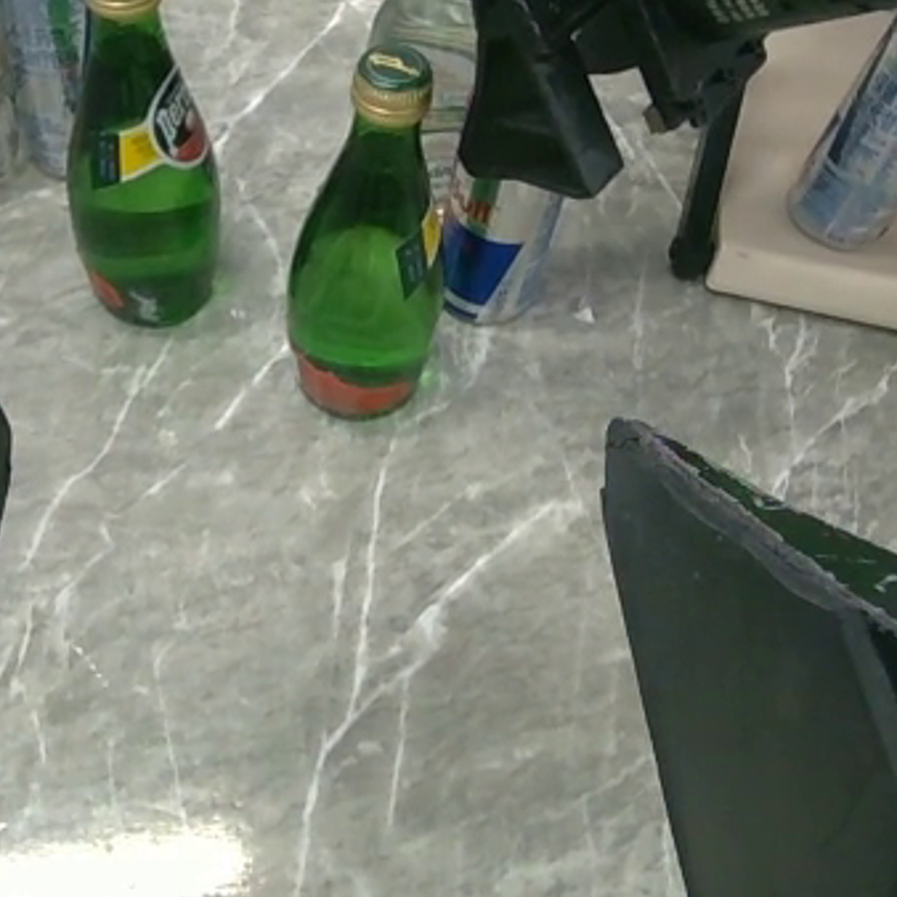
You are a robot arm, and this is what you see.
gripper advance to level with the silver-and-blue can at 497,229 (meters)	0.25
the silver-and-blue can at 497,229 left-right relation to gripper	right
the green bottle at 367,269 lateral side vs the fingertips	right
forward distance from the gripper tips along the tool axis to the green bottle at 367,269 (meters)	0.19
